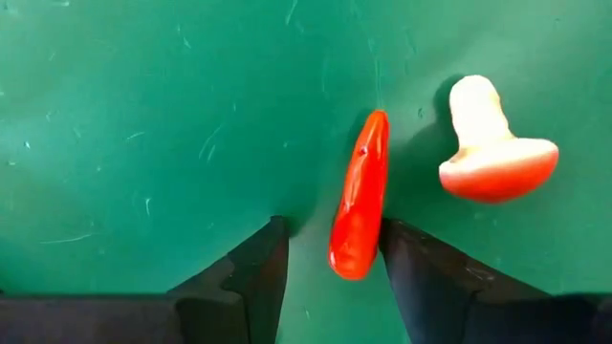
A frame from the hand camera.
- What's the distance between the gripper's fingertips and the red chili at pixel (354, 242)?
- About 12 mm.
